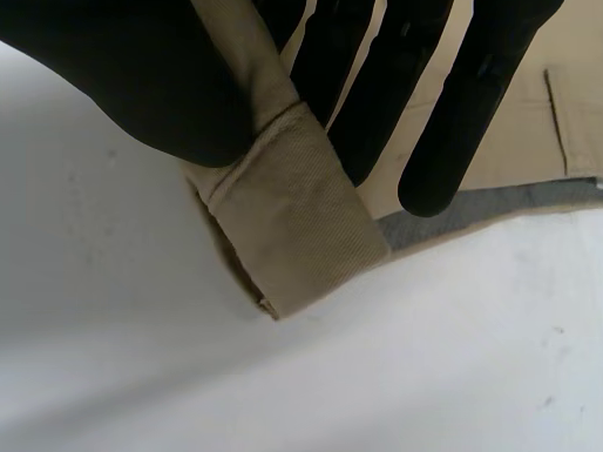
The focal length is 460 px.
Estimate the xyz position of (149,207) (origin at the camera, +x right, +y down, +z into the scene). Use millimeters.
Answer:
(-53, -7, 161)

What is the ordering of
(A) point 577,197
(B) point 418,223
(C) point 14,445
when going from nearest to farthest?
(C) point 14,445 → (B) point 418,223 → (A) point 577,197

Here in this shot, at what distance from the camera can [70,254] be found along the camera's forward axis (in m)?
0.148

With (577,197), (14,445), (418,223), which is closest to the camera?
(14,445)

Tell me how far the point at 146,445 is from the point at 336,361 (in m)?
0.074

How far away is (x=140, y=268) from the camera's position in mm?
157

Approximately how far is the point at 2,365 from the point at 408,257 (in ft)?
0.509

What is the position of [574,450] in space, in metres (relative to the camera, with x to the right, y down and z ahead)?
(0.134, 0.110, 0.237)

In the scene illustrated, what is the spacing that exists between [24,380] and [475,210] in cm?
19.6

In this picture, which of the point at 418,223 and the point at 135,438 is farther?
the point at 418,223

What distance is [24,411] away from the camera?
140mm

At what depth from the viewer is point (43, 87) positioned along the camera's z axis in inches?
5.88

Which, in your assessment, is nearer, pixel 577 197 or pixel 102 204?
pixel 102 204

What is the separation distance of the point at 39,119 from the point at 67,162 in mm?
17

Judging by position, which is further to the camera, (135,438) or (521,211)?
(521,211)

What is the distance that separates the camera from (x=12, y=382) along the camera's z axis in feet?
0.457

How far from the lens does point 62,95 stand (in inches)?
5.98

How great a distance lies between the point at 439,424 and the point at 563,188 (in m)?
0.141

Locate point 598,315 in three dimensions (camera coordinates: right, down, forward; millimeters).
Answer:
(160, 48, 255)

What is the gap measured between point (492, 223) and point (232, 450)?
15.4cm

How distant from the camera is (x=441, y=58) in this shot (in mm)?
222

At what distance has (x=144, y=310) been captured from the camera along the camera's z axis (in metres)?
0.157

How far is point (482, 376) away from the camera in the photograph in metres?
0.216
